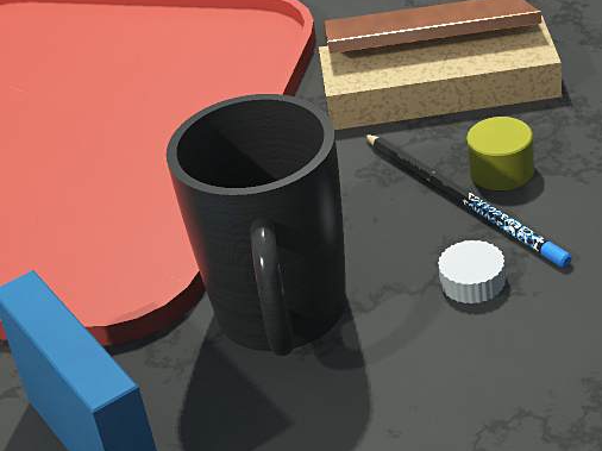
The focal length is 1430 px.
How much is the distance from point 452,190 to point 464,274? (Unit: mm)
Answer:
69mm
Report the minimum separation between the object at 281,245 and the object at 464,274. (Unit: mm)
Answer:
43mm
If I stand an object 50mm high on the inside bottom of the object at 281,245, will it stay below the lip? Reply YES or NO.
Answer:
YES
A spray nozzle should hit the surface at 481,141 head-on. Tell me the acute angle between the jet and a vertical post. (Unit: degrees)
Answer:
0°
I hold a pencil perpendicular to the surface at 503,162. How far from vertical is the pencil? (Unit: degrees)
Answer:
90°
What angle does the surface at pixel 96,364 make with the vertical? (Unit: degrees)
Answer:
90°
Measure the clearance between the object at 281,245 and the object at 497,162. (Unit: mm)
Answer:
90mm
